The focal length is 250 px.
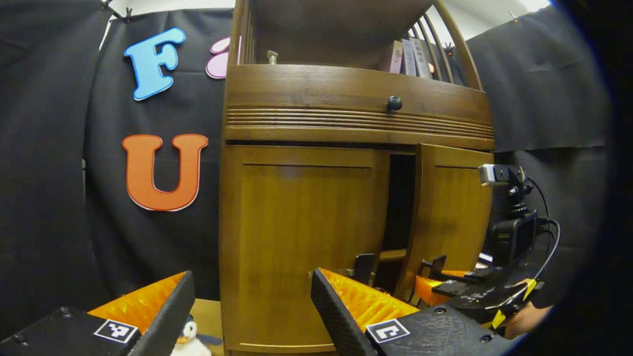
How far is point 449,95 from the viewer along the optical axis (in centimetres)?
41.4

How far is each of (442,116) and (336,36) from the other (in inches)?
21.99

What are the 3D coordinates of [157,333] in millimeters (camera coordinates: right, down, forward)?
(-60, 78, 64)

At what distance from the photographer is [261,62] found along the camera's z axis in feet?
2.27

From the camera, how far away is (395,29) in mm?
669

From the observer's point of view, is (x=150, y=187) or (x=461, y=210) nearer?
(x=461, y=210)

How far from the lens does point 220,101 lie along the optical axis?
0.72 meters

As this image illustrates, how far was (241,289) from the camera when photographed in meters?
0.36

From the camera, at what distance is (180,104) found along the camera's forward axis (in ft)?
2.24

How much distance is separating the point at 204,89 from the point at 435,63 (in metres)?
0.77

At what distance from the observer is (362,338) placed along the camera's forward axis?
7.5 centimetres

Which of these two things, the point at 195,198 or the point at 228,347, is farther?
the point at 195,198

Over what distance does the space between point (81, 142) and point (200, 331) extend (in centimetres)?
75.9

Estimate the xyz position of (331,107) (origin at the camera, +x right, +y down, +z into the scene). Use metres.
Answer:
(0.027, -0.124, 0.366)

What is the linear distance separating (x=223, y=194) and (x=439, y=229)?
384 mm

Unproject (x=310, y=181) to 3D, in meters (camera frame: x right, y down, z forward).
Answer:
(-0.009, 0.006, 0.362)

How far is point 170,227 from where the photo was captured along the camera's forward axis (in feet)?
2.26

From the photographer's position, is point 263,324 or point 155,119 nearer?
point 263,324

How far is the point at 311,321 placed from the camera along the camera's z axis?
0.40m

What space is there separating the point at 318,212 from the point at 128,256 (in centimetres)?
77.1

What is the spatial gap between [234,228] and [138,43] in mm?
907
